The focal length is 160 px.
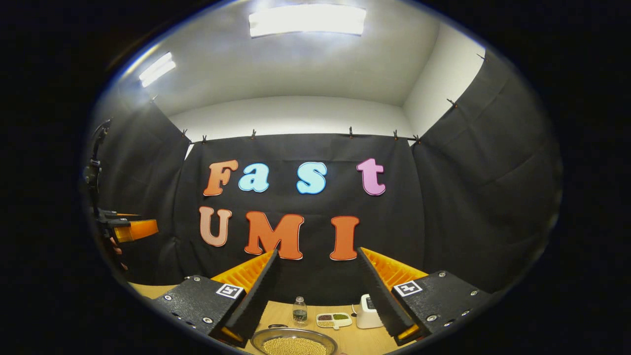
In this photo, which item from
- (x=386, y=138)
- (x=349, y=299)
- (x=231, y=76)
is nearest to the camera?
(x=349, y=299)

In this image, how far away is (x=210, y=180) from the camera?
859 millimetres

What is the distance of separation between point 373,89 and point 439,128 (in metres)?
1.463

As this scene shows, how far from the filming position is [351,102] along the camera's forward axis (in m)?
1.788

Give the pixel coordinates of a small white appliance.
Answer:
(367,311)

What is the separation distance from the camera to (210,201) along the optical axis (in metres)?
0.819

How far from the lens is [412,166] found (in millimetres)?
818

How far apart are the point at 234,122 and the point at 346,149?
153.4cm

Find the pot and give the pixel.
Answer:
(294, 343)

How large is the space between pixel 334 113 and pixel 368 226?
1.537m

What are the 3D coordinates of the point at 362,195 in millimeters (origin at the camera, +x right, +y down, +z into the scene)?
(235, 83, 782)

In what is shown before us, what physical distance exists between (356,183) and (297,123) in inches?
47.60

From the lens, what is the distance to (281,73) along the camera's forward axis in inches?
58.55

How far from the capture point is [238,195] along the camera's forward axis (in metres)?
0.826

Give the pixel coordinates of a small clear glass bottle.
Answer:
(298, 311)

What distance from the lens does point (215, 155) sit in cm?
93.3

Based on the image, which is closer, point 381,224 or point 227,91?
point 381,224

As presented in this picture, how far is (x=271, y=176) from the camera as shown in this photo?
854 millimetres

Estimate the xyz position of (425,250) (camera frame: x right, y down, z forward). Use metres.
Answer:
(0.606, 0.434, 0.638)

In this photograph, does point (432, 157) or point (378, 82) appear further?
point (378, 82)
